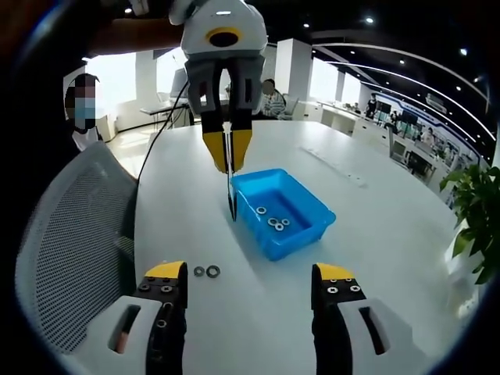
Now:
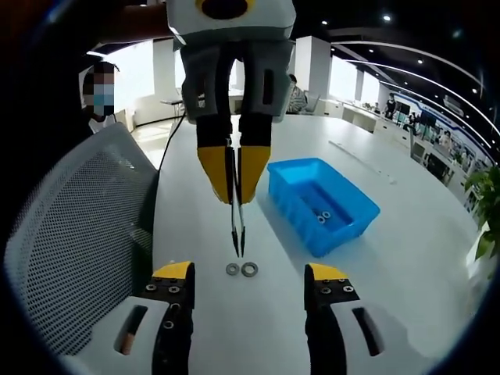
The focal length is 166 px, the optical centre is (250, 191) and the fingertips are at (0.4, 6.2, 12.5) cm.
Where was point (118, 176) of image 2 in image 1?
[104, 188]
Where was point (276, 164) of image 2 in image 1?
[239, 177]
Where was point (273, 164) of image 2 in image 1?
[236, 177]
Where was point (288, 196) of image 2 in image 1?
[248, 206]
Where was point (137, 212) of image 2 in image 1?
[120, 221]
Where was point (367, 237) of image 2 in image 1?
[326, 241]
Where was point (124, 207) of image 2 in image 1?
[110, 217]
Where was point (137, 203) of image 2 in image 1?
[120, 214]
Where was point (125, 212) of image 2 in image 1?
[111, 221]
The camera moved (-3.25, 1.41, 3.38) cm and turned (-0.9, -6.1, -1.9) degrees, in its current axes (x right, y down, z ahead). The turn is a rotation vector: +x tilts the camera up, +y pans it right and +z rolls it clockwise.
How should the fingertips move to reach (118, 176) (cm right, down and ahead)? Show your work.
Match in image 1: (104, 188)
Lens distortion: too large to triangulate
Estimated depth ≈ 21.3 cm
Right of the camera ≈ -22.4 cm
Down from the camera ≈ -2.6 cm
From the fingertips = (right, down, depth) - fingertips = (-22.4, -2.6, 21.3) - (0.4, 6.2, 12.5) = (-22.8, -8.8, 8.8) cm
Between the fingers? no
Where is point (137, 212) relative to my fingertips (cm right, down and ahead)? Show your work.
Match in image 1: (120, 221)
Lens distortion: too large to triangulate
Estimated depth ≈ 23.7 cm
Right of the camera ≈ -19.6 cm
Down from the camera ≈ 3.5 cm
From the fingertips = (right, down, depth) - fingertips = (-19.6, 3.5, 23.7) - (0.4, 6.2, 12.5) = (-20.0, -2.7, 11.2) cm
Between the fingers? no
